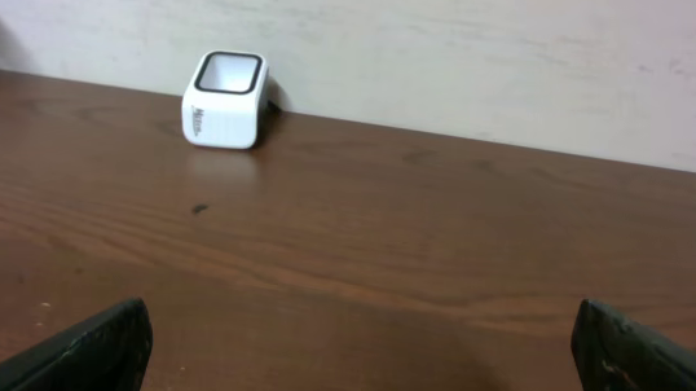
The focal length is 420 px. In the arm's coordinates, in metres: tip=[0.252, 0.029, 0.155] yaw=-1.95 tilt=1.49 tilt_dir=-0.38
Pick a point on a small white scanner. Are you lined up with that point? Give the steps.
Small white scanner: pixel (224, 99)
Going straight down, the gripper lands: below the picture
Error right in the picture ≈ -0.150 m
Error up in the picture ≈ 0.401 m
Picture right, in the arm's axes = (cos(yaw), sin(yaw)) = (cos(-1.95), sin(-1.95)) = (-0.370, -0.929)
Picture up, in the arm's axes = (-sin(yaw), cos(yaw)) = (0.929, -0.370)
Move = error right * picture right + error up * picture up = -0.150 * (-0.370, -0.929) + 0.401 * (0.929, -0.370) = (0.428, -0.009) m
Target = tip + move = (0.252, 0.029) + (0.428, -0.009) = (0.680, 0.020) m
Length of the move = sqrt(0.428^2 + (-0.009)^2) = 0.428 m
Lined up (within 0.02 m)? 0.428 >= 0.02, so no
